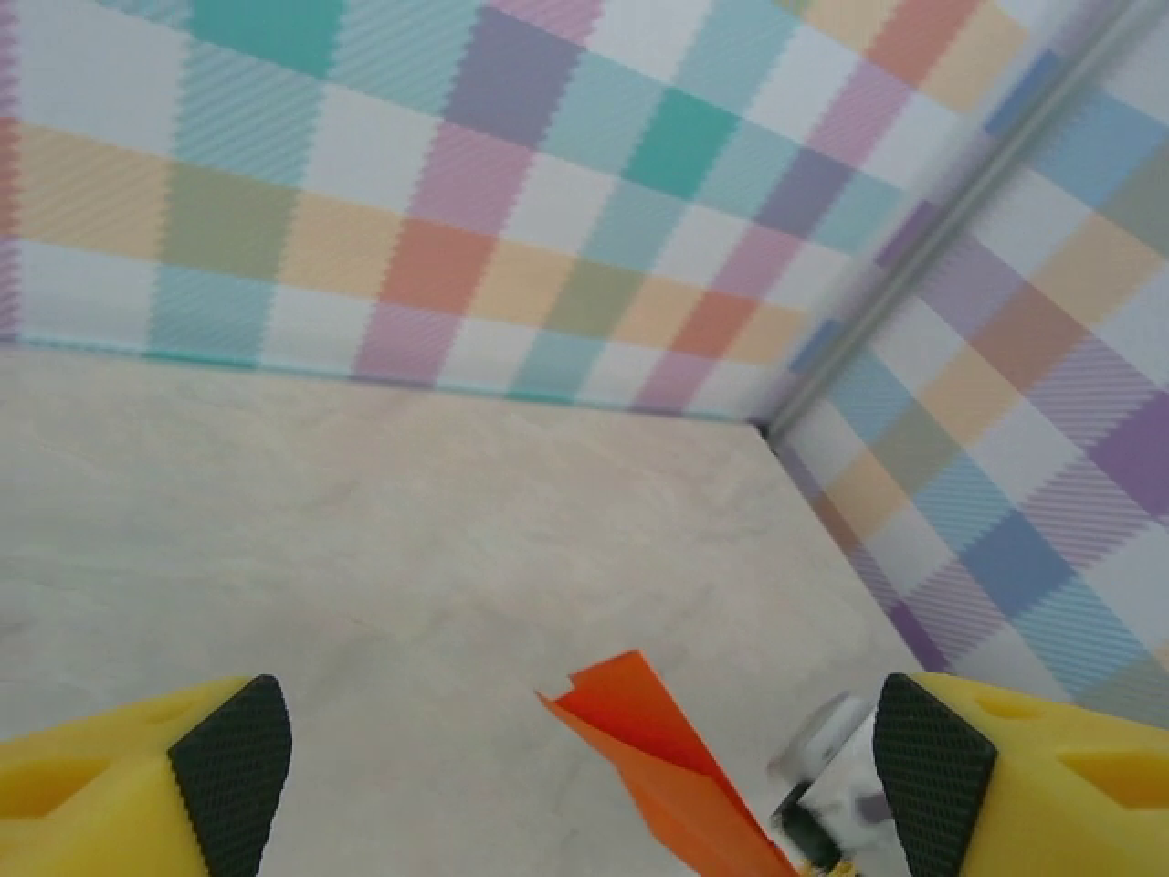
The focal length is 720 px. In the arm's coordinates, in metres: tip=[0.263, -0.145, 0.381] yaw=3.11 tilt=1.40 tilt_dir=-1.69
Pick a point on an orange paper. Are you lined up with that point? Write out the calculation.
Orange paper: at (649, 742)
Spot straight below the gripper: below the picture
Offset right in the picture: about 0.129 m
Offset up in the picture: about 0.123 m
Picture right, in the arm's axes = (cos(yaw), sin(yaw)) = (cos(3.11), sin(3.11)) = (-1.000, 0.032)
Picture up, in the arm's axes = (-sin(yaw), cos(yaw)) = (-0.032, -1.000)
Move = offset right * picture right + offset up * picture up = 0.129 * (-1.000, 0.032) + 0.123 * (-0.032, -1.000) = (-0.133, -0.119) m
New position = tip + move = (0.263, -0.145) + (-0.133, -0.119) = (0.130, -0.264) m
Length of the move = sqrt((-0.133)^2 + (-0.119)^2) = 0.178 m
Lined up (within 0.02 m)? 0.178 >= 0.02, so no
